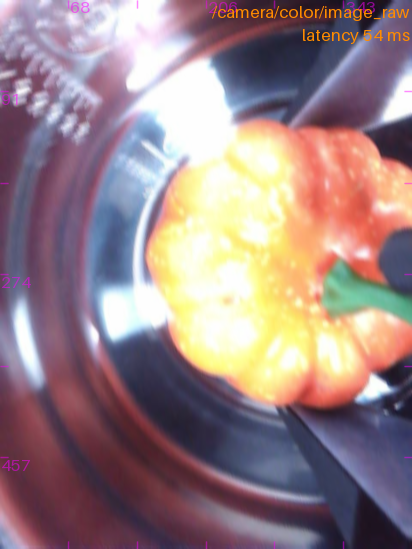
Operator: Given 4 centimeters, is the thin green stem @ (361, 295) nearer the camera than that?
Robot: No.
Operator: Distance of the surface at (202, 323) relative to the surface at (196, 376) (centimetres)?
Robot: 8.4 centimeters.
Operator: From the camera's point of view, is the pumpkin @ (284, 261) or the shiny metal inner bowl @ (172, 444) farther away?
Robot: The shiny metal inner bowl.
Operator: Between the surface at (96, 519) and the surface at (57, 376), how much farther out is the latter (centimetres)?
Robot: 2.7 centimeters.
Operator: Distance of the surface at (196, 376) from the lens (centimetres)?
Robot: 17.8 centimeters.
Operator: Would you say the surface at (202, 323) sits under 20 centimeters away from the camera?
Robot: Yes.
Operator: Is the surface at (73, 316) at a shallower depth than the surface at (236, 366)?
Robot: No.
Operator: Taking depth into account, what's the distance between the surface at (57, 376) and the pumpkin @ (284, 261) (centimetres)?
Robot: 9.6 centimeters.
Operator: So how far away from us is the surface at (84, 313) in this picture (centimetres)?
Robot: 16.3 centimeters.
